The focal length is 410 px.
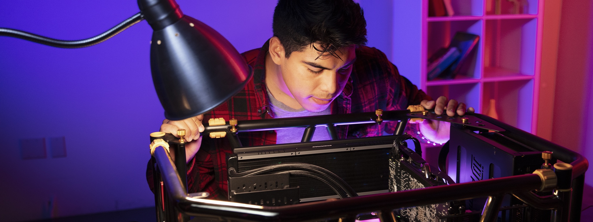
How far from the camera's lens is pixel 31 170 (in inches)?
91.0

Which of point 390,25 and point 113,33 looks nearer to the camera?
point 113,33

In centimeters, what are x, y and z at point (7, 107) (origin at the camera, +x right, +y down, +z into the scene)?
(-156, -2, 221)

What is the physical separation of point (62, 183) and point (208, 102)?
2.33 metres

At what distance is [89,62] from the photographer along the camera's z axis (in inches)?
87.7

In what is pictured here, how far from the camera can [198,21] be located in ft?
1.53

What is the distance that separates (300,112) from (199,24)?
108 centimetres

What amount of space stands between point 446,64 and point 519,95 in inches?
21.6

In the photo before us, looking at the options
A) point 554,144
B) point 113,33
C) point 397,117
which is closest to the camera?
point 113,33

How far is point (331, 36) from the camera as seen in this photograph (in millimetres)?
1093

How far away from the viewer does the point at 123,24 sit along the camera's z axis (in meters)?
0.45

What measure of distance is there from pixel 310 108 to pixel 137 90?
1.41 m

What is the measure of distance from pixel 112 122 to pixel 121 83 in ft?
0.79

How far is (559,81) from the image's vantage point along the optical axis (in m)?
2.56

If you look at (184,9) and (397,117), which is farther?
(184,9)

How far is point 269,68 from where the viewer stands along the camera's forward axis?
155cm

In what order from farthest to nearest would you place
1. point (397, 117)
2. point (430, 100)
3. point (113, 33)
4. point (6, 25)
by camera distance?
point (6, 25)
point (430, 100)
point (397, 117)
point (113, 33)

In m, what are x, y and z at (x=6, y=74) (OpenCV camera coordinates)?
(-1.53, -0.19, 2.16)

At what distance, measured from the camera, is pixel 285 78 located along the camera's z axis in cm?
125

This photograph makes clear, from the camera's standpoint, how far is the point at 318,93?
113 cm

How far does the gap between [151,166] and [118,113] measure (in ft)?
3.93

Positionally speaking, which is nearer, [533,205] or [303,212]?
[303,212]

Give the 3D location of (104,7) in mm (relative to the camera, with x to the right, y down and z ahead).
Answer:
(-1016, -547, 2166)
